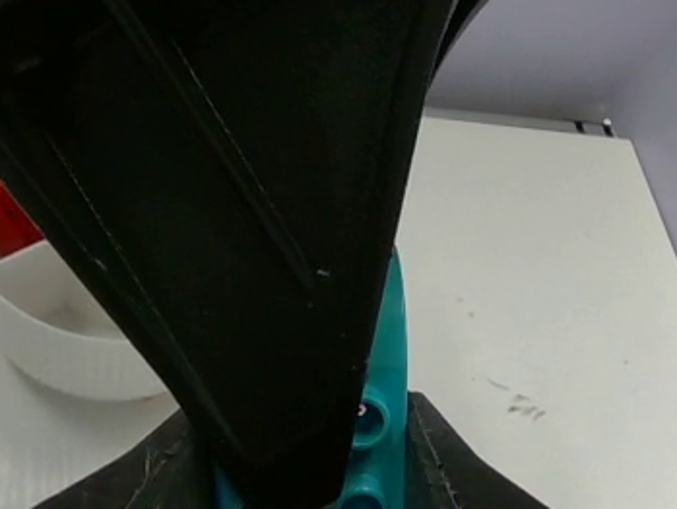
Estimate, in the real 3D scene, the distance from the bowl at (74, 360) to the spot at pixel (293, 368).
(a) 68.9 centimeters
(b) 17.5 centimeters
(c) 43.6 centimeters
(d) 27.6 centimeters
d
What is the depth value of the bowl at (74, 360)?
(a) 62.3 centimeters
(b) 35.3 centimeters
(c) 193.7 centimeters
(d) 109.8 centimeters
b
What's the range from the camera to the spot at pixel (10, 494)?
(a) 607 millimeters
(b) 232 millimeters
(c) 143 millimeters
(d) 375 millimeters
d
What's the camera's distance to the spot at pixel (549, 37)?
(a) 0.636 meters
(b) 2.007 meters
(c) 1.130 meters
a
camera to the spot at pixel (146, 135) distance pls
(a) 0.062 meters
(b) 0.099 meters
b
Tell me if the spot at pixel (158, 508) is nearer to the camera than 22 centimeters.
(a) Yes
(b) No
a
